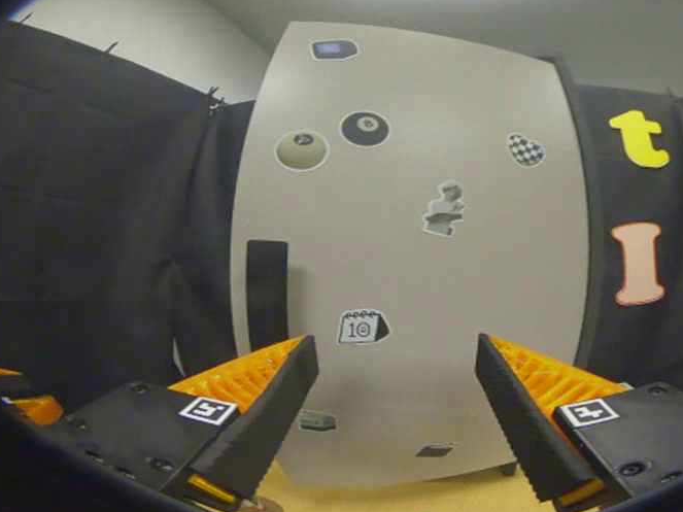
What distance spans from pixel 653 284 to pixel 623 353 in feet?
0.817

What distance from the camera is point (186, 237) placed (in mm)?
960

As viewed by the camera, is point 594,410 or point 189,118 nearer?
point 594,410

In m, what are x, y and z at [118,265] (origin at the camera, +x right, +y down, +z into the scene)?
(-0.790, 0.058, 0.970)

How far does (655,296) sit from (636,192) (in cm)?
35.8

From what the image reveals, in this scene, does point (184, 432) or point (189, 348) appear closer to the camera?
point (184, 432)

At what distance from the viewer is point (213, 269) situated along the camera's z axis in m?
0.900

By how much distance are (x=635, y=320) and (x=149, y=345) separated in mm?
1459

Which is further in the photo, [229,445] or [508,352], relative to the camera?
[508,352]

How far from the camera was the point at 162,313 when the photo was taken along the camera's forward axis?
908 millimetres

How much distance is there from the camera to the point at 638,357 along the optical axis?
0.637 metres

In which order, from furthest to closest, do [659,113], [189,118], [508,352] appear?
[189,118] → [659,113] → [508,352]

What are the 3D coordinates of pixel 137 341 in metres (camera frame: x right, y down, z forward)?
(-0.679, 0.327, 0.901)

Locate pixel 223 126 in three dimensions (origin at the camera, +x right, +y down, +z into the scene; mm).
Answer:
(-449, -511, 1057)

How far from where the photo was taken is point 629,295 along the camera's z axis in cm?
65.3

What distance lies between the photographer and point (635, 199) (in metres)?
0.647

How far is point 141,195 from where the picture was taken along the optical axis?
3.420 feet

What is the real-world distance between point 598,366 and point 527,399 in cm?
95.1

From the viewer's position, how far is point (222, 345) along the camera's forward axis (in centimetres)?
84.2

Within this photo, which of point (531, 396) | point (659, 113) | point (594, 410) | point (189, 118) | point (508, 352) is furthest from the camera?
point (189, 118)

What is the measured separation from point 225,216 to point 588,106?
3.961 feet

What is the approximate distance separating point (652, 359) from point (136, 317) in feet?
5.291

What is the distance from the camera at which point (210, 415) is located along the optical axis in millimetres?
85
